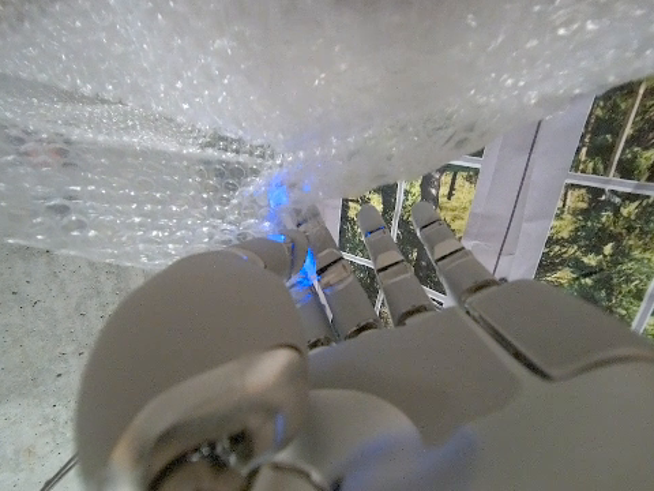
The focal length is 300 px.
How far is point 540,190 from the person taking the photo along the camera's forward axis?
15.69 inches

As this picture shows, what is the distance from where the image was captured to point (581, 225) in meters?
0.378

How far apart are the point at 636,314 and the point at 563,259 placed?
9.1 centimetres

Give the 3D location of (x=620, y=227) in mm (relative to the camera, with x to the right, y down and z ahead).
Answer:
(347, -20, 357)

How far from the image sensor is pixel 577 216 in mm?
379

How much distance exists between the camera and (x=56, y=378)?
71.7cm

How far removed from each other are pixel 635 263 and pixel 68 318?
1.041 metres

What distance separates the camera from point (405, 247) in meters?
0.532

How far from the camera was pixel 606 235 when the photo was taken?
0.365 m

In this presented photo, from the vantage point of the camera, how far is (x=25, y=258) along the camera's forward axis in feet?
2.077

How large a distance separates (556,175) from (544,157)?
0.026 meters

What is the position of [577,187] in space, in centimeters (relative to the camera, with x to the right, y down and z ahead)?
(31.0, -6.6, 37.7)

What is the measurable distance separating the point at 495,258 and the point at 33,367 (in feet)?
3.155

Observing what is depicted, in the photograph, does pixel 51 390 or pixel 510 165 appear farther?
pixel 51 390

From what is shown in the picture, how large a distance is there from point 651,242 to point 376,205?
35.5cm

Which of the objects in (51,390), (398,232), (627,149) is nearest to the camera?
(627,149)

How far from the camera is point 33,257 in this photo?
0.642m

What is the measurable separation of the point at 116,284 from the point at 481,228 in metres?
0.847

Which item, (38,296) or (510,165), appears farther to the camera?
(38,296)

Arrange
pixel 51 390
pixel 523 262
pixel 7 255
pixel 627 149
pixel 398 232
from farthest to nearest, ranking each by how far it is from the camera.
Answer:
1. pixel 51 390
2. pixel 7 255
3. pixel 398 232
4. pixel 523 262
5. pixel 627 149

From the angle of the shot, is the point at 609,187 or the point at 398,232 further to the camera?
the point at 398,232

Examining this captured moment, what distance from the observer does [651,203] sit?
33.9 cm

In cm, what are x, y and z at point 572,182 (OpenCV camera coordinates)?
(30.7, -7.2, 37.8)
